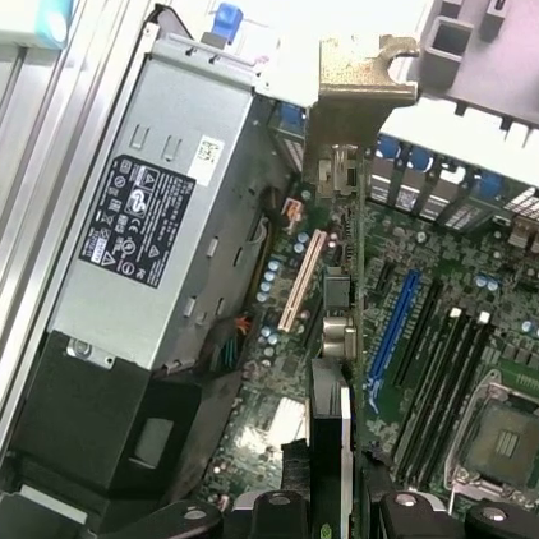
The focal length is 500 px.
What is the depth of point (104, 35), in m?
0.458
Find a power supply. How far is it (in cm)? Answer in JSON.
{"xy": [164, 242], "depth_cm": 27.8}
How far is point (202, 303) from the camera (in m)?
0.323
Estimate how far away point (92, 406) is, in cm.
28.0
